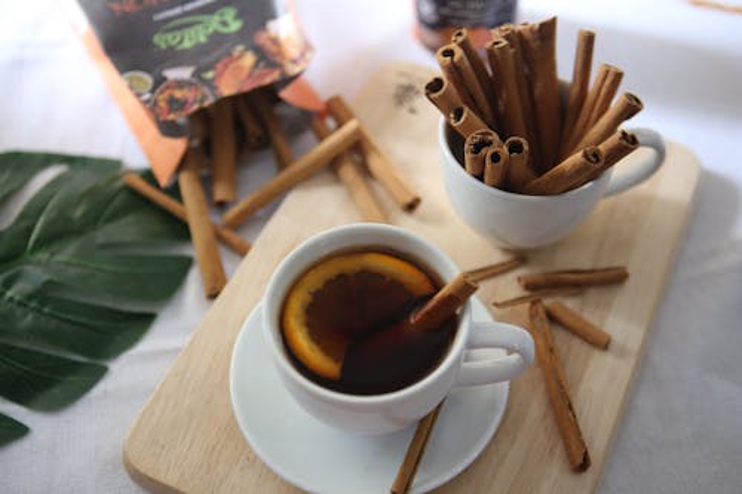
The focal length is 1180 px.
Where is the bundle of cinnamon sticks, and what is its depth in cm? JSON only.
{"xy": [532, 110], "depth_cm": 60.4}
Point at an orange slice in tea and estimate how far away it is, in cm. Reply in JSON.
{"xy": [347, 304], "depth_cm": 53.8}
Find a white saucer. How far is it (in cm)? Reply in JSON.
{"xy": [352, 451], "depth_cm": 54.0}
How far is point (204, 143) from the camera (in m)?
0.700
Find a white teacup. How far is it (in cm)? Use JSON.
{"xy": [426, 386], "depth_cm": 49.5}
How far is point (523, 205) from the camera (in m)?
0.568
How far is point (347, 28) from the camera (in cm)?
77.4
